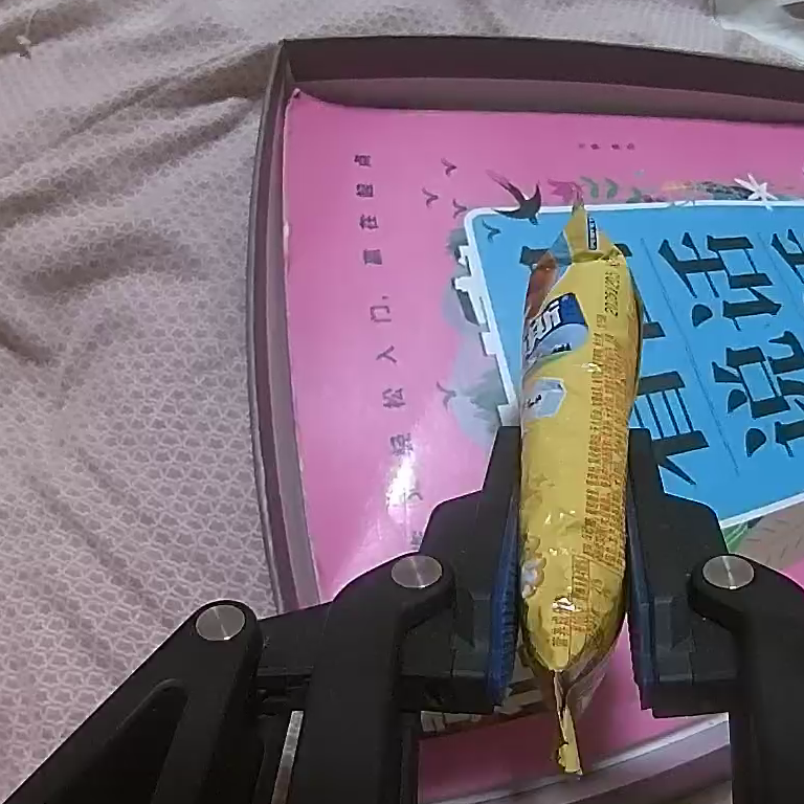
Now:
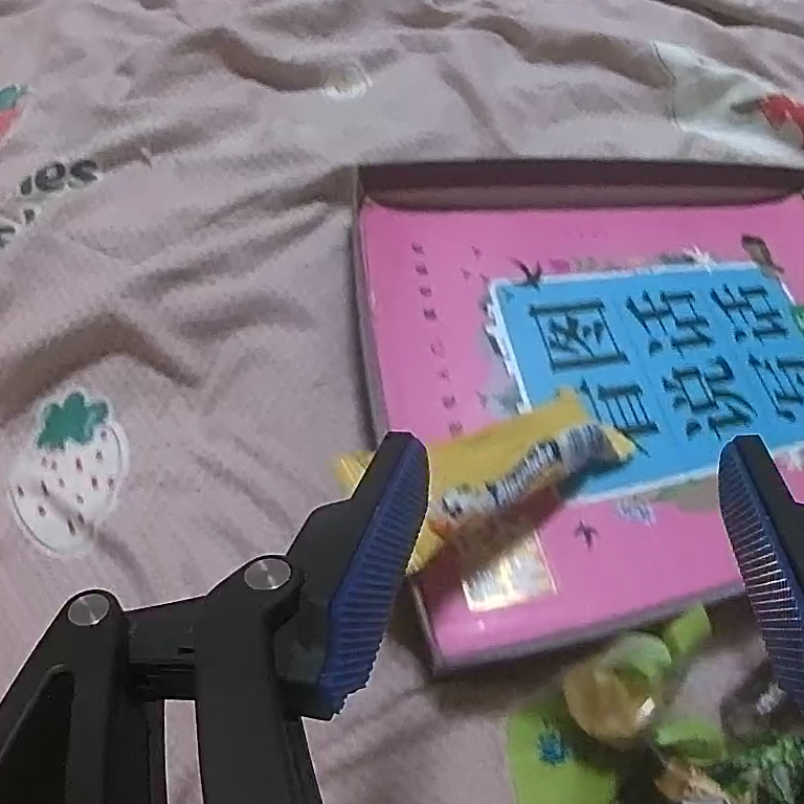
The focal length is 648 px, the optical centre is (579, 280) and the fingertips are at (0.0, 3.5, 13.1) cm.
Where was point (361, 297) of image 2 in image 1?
[269, 231]
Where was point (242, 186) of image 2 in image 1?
[133, 77]
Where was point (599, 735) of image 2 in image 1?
out of view
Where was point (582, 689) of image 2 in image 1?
out of view
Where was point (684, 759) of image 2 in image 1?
out of view
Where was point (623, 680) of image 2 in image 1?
out of view
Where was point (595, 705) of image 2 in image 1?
out of view
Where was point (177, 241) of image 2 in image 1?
[38, 155]
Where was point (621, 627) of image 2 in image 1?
out of view
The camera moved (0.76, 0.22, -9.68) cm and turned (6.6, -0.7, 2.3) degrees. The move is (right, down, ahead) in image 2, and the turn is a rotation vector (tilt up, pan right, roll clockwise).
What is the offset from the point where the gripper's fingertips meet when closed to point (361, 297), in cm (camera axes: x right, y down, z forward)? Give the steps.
Match in image 1: (269, 231)
Lens distortion: too large to triangulate
Depth by eye ≈ 25.0 cm
Right of the camera ≈ -8.8 cm
Down from the camera ≈ 0.7 cm
Offset = (right, down, depth) - fingertips = (-8.8, 0.7, 25.0) - (0.0, 3.5, 13.1) = (-8.8, -2.8, 11.9) cm
Between the fingers? no
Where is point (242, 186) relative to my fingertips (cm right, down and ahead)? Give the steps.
Match in image 1: (133, 77)
Lens distortion: too large to triangulate
Depth by eye ≈ 28.9 cm
Right of the camera ≈ -16.8 cm
Down from the camera ≈ -4.7 cm
Offset = (right, down, depth) - fingertips = (-16.8, -4.7, 28.9) - (0.0, 3.5, 13.1) = (-16.8, -8.2, 15.8) cm
Between the fingers? no
